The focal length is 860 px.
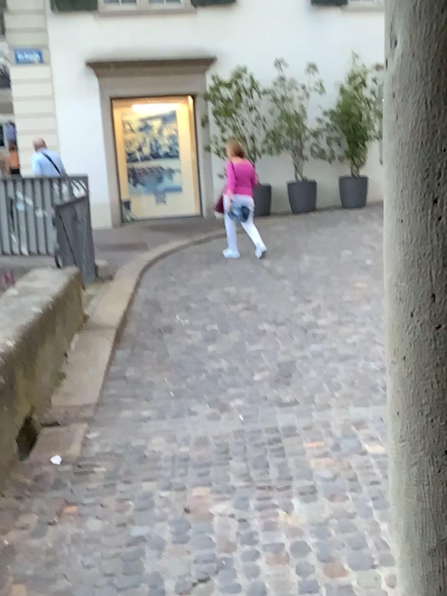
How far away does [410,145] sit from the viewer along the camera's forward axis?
4.53 ft

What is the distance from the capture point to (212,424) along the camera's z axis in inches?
186

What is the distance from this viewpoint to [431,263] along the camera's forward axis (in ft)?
4.53

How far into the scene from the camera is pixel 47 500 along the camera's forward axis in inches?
155

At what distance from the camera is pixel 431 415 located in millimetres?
1424

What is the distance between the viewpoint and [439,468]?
143cm

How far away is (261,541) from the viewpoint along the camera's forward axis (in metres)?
3.31

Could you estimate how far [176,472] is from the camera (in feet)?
13.6

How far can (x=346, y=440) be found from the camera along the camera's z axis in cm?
427
